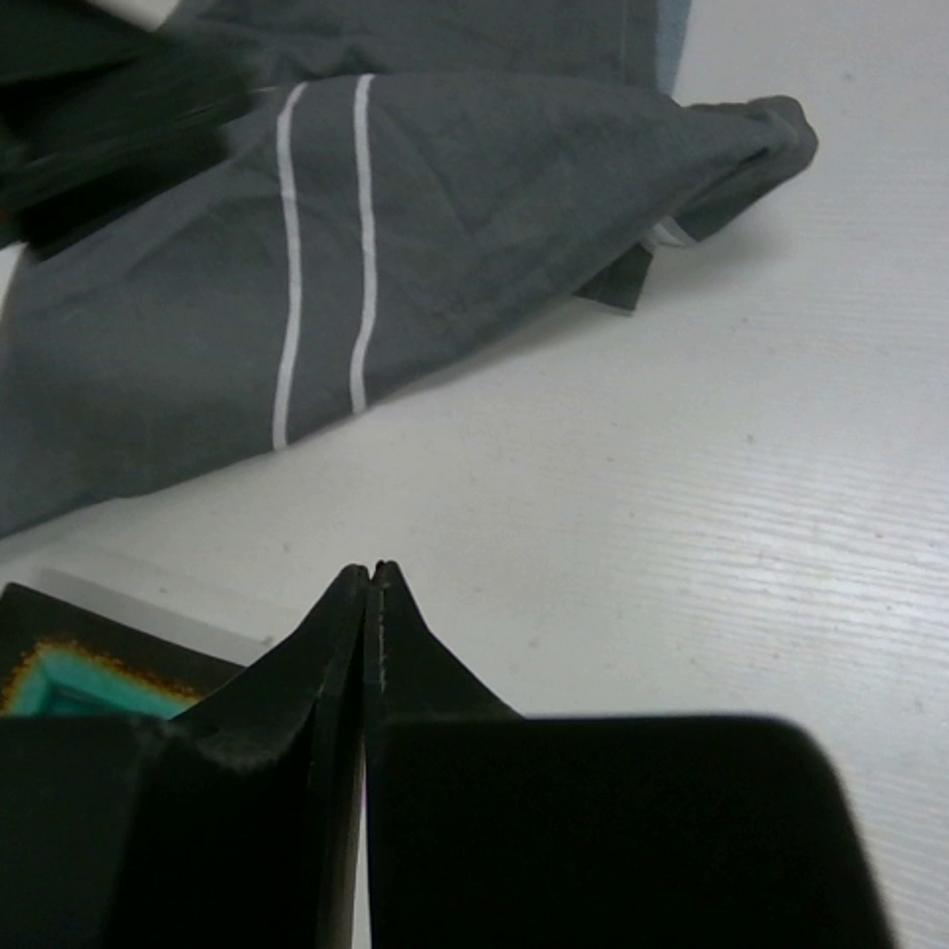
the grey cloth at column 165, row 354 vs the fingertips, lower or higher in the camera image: higher
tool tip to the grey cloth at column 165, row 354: 34 centimetres
